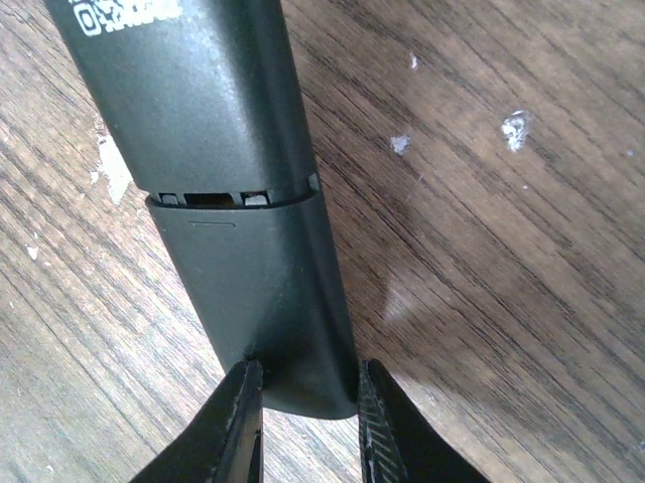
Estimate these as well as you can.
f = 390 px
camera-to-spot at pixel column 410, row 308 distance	9.7 cm
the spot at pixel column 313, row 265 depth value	7.4 cm
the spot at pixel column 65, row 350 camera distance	15.2 cm
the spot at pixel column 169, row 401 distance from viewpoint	13.6 cm
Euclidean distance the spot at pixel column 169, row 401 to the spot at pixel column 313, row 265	9.5 cm
